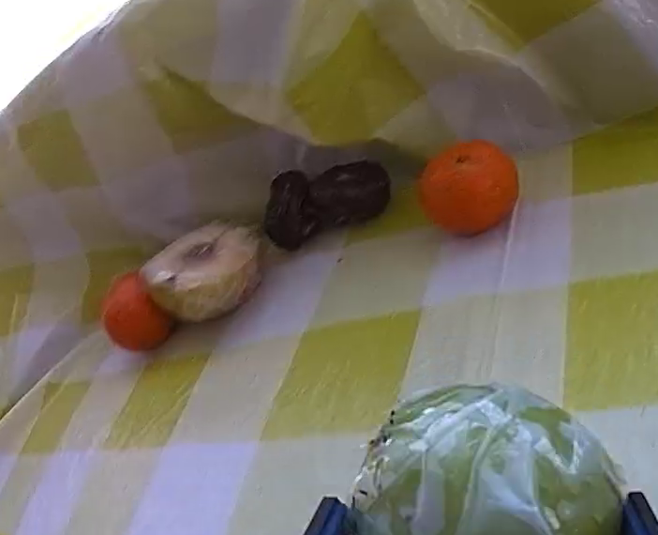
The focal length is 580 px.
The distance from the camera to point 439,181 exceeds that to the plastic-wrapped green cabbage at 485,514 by 15.1 cm.
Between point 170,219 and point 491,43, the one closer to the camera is point 491,43.
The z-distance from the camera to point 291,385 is 22.8 cm.
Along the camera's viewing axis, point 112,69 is 30.3 cm out.
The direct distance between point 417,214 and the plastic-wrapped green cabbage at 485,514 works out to 20.5 cm.
